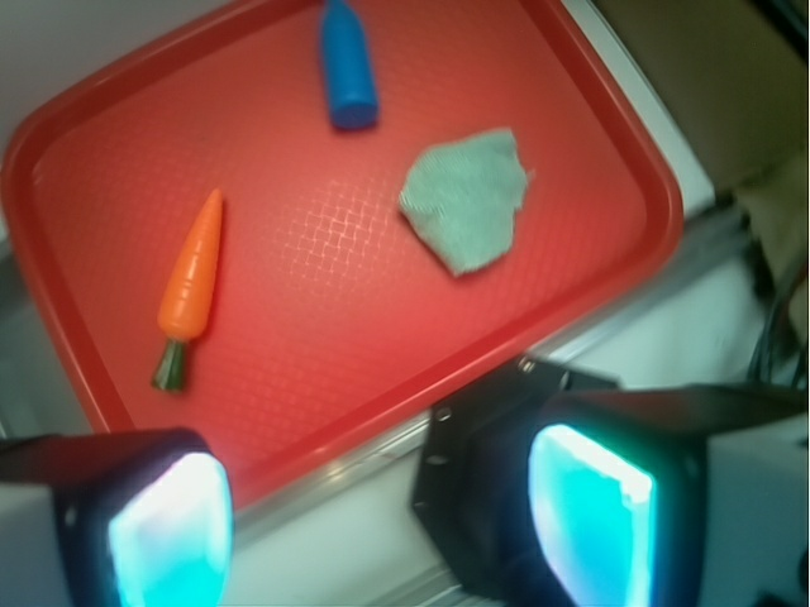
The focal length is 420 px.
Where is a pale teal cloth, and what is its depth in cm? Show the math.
Pixel: (462, 195)
Edges: (447, 144), (488, 264)
Apparent size = √((488 - 447)² + (264 - 144)²) = 127 px
True size ≈ 7.7 cm
Depth = focal length · true size / apparent size = 420 · 7.7 / 127 = 25.5 cm
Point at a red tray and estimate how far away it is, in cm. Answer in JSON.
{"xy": [342, 329], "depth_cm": 26.4}
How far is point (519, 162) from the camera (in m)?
0.27
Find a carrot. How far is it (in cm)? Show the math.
Pixel: (190, 290)
Edges: (168, 389), (206, 200)
Apparent size = √((206 - 168)² + (389 - 200)²) = 193 px
True size ≈ 12.0 cm
Depth = focal length · true size / apparent size = 420 · 12.0 / 193 = 26.1 cm
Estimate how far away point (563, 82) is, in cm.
28.1
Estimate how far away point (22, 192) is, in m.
0.26
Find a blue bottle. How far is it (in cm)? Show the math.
Pixel: (352, 100)
Edges: (324, 67), (369, 61)
Apparent size = √((369 - 324)² + (67 - 61)²) = 45 px
True size ≈ 2.9 cm
Depth = focal length · true size / apparent size = 420 · 2.9 / 45 = 27.1 cm
